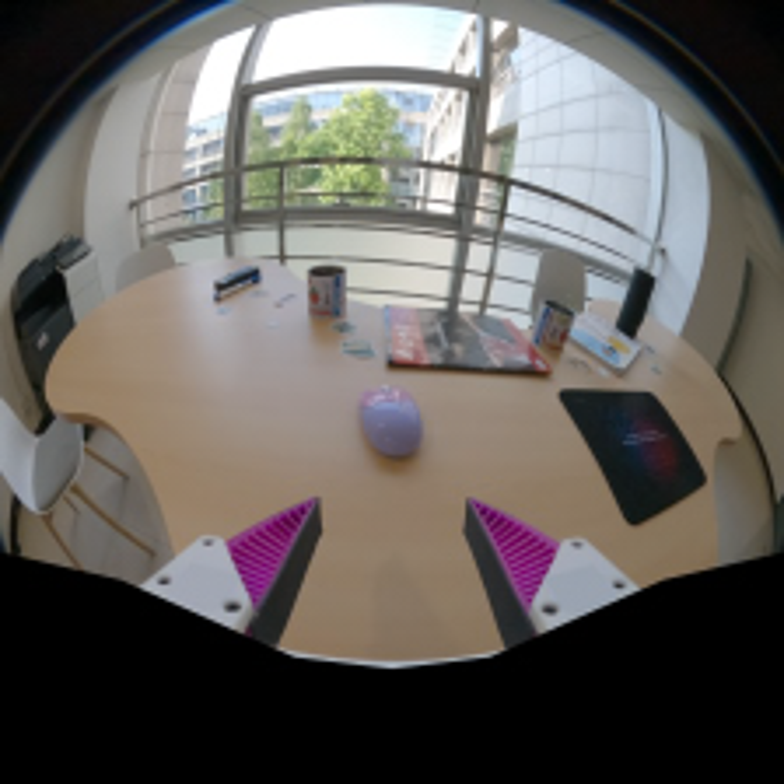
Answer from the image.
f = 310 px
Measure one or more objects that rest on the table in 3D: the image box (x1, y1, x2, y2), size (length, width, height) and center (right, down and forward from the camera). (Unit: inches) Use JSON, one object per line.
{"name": "purple computer mouse", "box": [360, 385, 424, 458], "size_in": [3.0, 2.2, 1.5], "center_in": [-0.1, 1.4, 12.8]}

